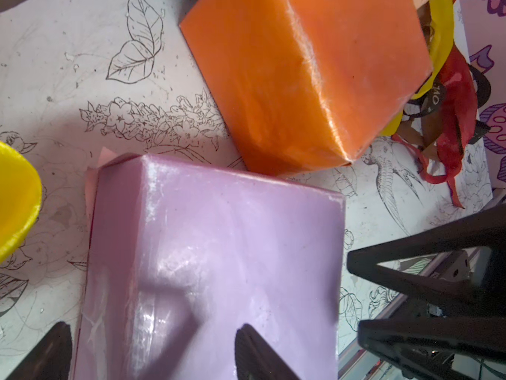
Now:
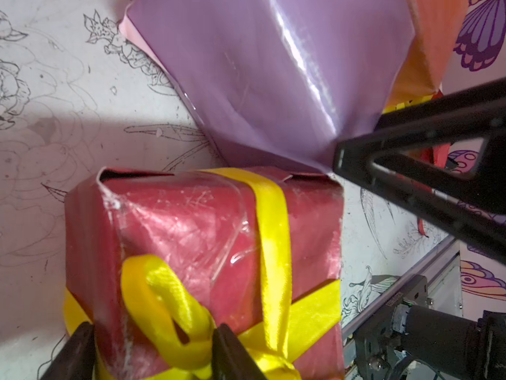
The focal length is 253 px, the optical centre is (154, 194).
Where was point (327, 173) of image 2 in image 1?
moved
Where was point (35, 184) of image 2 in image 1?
[63, 263]
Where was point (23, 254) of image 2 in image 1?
[62, 320]
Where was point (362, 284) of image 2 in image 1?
hidden
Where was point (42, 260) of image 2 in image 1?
[78, 322]
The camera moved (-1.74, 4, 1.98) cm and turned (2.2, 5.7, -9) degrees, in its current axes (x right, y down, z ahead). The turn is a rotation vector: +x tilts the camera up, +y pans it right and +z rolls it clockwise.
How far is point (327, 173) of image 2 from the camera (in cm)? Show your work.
Same point in image 1: it moved, so can't triangulate
Estimated depth ≈ 13.3 cm
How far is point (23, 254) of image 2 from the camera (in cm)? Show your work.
Same point in image 1: (62, 320)
Lens distortion: small, but non-square pixels can throw off triangulation
Estimated depth ≈ 12.8 cm
